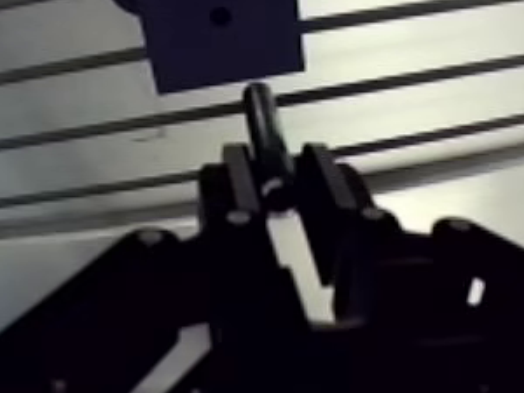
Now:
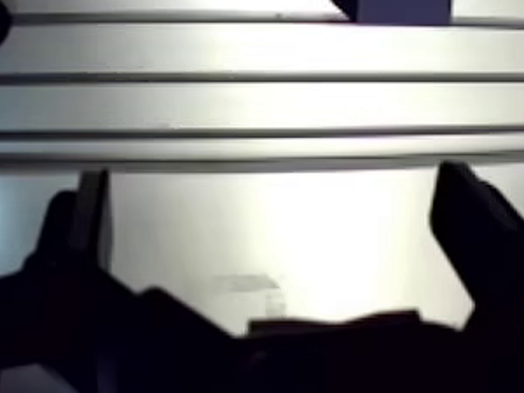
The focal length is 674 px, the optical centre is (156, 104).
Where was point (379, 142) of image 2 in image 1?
hidden
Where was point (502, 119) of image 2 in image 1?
[444, 122]
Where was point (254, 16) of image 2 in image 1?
[69, 63]
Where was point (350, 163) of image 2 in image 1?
hidden
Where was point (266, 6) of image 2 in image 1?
[78, 50]
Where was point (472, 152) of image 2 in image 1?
[412, 165]
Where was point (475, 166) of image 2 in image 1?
[411, 186]
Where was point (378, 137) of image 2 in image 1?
hidden
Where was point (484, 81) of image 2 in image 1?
[411, 81]
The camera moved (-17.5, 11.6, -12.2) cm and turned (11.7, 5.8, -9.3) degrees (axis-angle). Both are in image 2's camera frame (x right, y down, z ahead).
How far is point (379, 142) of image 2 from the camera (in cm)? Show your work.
In image 1: hidden, so can't triangulate
Depth by eye ≈ 56.5 cm
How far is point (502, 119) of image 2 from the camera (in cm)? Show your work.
In image 1: (444, 122)
Lens distortion: too large to triangulate
Depth by eye ≈ 55.7 cm
